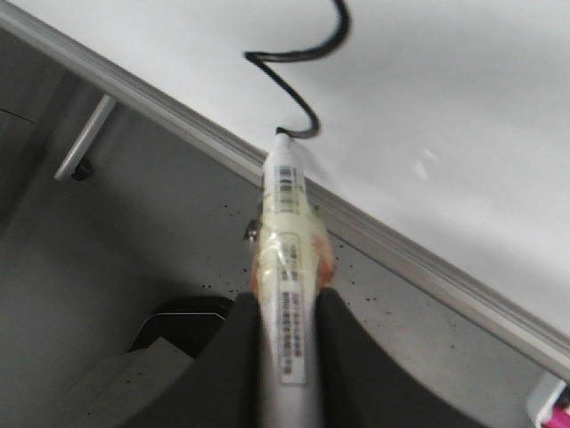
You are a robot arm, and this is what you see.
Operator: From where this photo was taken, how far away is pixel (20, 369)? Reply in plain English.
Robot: I'd say 112.0 cm.
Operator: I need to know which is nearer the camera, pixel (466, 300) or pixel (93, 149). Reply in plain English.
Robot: Looks like pixel (466, 300).
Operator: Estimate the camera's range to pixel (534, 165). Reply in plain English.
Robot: 12.2 cm.
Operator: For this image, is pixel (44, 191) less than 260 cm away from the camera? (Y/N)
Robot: Y
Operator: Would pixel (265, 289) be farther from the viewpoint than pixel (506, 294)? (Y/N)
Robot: N
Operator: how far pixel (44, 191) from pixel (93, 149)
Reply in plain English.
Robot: Estimated: 17.2 cm.
